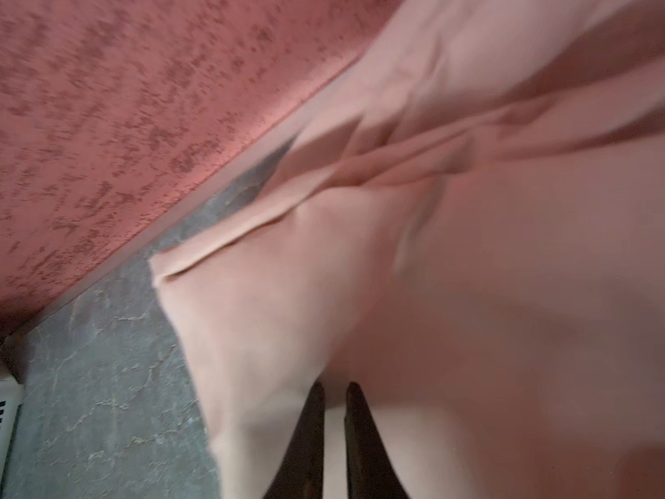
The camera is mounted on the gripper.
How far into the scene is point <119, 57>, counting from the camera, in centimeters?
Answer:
14.6 centimeters
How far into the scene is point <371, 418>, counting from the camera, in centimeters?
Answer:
7.7 centimeters
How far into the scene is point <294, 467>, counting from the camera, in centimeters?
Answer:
6.2 centimeters
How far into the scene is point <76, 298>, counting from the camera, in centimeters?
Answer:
35.1 centimeters
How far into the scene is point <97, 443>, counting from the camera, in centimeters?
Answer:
26.9 centimeters
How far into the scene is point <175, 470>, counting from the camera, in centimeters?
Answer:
20.2 centimeters
